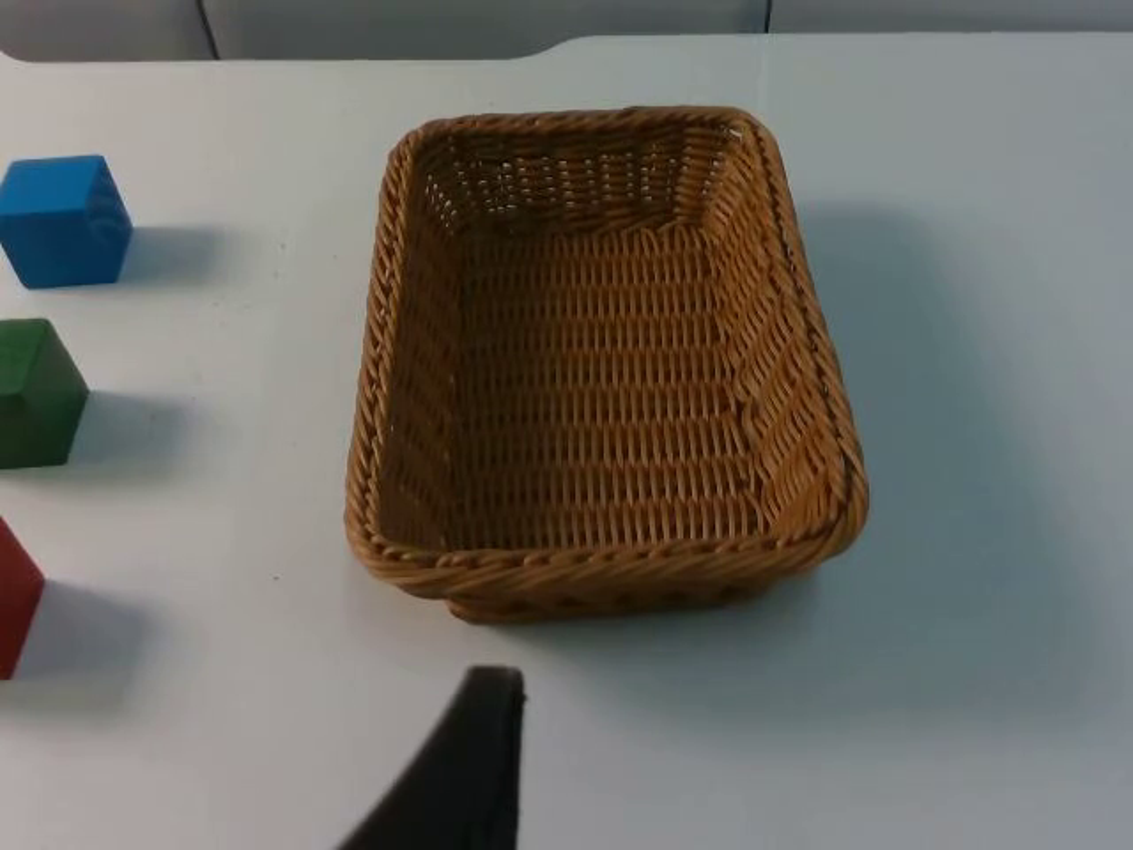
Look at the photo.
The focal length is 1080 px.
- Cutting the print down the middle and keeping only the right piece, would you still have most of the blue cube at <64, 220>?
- no
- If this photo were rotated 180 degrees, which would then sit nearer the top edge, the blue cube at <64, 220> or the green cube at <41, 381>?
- the green cube
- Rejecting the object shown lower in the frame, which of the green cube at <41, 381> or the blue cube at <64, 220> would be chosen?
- the blue cube
